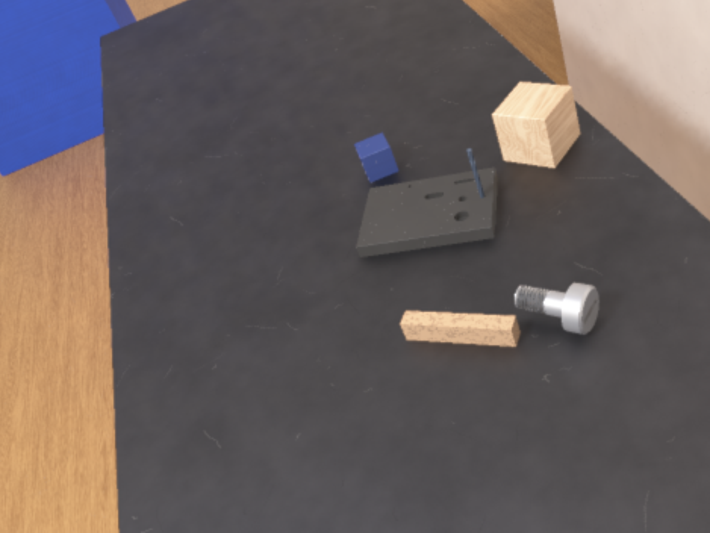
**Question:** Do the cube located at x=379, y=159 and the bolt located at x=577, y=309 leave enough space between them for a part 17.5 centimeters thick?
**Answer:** yes

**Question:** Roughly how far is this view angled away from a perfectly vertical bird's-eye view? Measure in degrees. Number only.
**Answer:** 52

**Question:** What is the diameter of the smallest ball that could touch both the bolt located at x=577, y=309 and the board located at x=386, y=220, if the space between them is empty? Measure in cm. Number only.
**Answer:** 9.7

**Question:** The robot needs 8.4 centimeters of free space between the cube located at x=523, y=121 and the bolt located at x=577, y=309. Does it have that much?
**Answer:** yes

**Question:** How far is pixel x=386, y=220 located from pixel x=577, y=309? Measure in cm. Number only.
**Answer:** 24.7

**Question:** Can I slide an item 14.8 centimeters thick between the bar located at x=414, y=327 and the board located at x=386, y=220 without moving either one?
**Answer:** no

